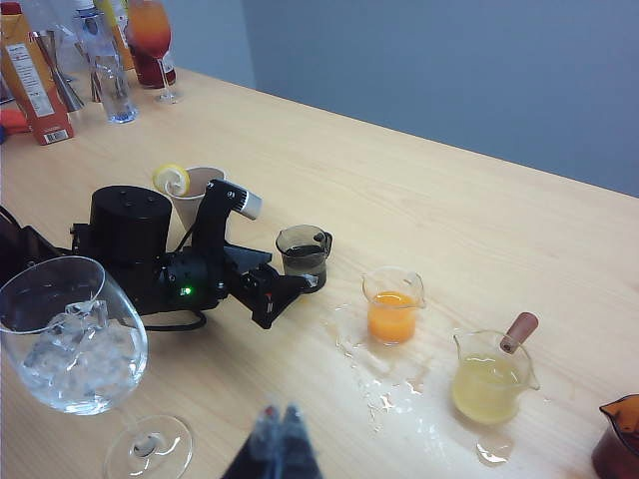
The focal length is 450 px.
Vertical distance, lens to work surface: 38.4 cm
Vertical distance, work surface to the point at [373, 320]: 2.2 cm
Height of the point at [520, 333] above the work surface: 4.4 cm
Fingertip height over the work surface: 29.6 cm
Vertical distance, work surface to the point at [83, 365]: 15.1 cm
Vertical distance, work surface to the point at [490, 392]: 2.1 cm
